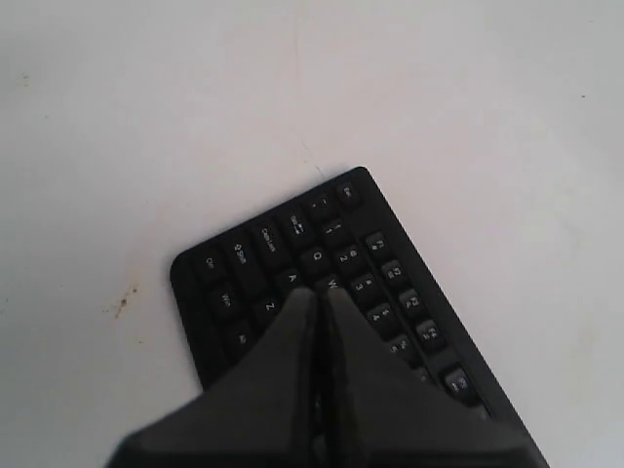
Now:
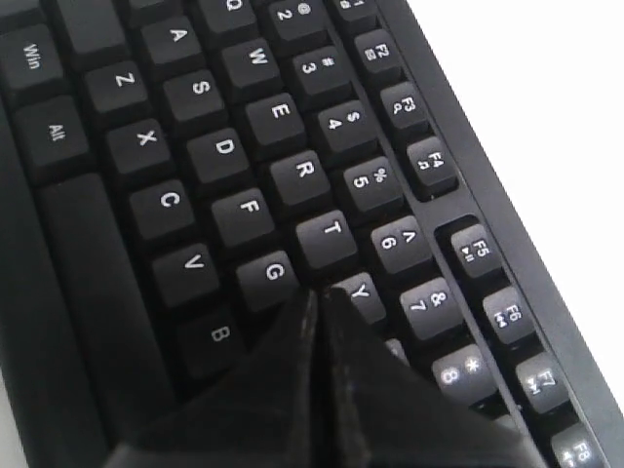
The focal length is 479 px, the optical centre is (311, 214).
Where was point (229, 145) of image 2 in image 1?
hidden
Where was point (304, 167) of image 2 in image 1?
hidden
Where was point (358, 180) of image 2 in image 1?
[374, 316]
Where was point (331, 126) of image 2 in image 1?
[358, 288]
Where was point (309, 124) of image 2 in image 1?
[347, 288]
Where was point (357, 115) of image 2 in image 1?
[370, 281]
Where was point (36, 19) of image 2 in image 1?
[212, 249]
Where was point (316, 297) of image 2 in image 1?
on the gripper
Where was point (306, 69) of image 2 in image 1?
[343, 259]
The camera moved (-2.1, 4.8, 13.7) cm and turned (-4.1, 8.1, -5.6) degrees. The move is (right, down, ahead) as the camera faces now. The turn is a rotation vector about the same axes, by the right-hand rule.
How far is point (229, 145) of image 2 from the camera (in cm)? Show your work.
Match in image 1: hidden, so can't triangulate
Estimated depth ≈ 13.3 cm
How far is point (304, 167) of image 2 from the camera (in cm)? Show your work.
Match in image 1: hidden, so can't triangulate
Estimated depth ≈ 13.4 cm
